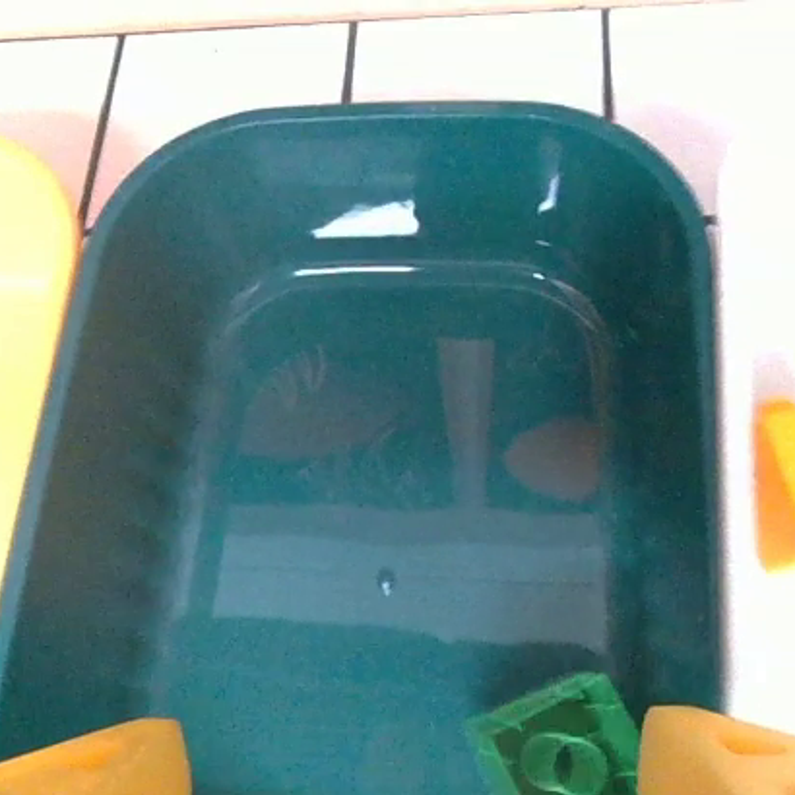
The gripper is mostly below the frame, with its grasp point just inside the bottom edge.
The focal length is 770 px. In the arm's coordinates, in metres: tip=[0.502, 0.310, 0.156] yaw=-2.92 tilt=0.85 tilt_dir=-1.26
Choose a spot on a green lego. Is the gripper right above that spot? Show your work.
Green lego: pixel (559, 747)
Spot straight below the gripper: (460, 770)
Gap right in the picture: about 0.025 m
Gap up in the picture: about 0.004 m
Picture right, in the arm's axes = (cos(yaw), sin(yaw)) = (cos(-2.92), sin(-2.92)) = (-0.976, -0.220)
Picture up, in the arm's axes = (-sin(yaw), cos(yaw)) = (0.220, -0.976)
Move = gap right * picture right + gap up * picture up = 0.025 * (-0.976, -0.220) + 0.004 * (0.220, -0.976) = (-0.024, -0.009) m
Goal = tip + move = (0.502, 0.310) + (-0.024, -0.009) = (0.478, 0.301) m
Distance to move = sqrt((-0.024)^2 + (-0.009)^2) = 0.026 m
Lined up (within 0.02 m)? 0.026 >= 0.02, so no
